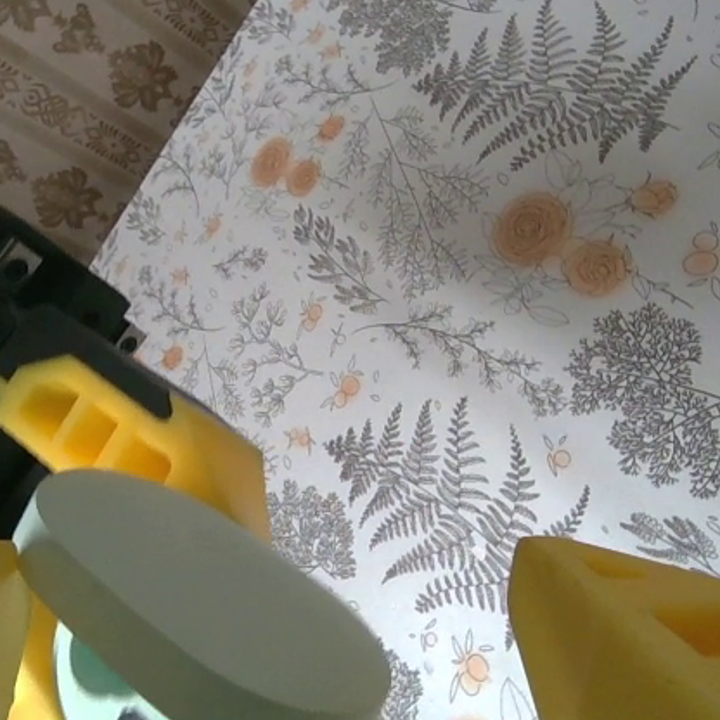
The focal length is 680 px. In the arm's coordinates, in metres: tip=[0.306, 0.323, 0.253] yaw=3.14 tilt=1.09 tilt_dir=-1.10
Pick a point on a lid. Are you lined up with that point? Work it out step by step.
Lid: pixel (206, 603)
Spot straight below the gripper: (680, 616)
Gap right in the image ≈ -0.008 m
Gap up in the image ≈ -0.004 m
Image right, in the arm's axes = (cos(yaw), sin(yaw)) = (cos(3.14), sin(3.14)) = (-1.000, 0.002)
Image up, in the arm's axes = (-sin(yaw), cos(yaw)) = (-0.002, -1.000)
Move = gap right × image right + gap up × image up = -0.008 × (-1.000, 0.002) + (-0.004) × (-0.002, -1.000) = (0.008, 0.004) m
Target = tip + move = (0.306, 0.323) + (0.008, 0.004) = (0.314, 0.327) m
Length of the move = √(0.008² + 0.004²) = 0.009 m
Lined up (within 0.02 m)? 0.009 < 0.02, so yes
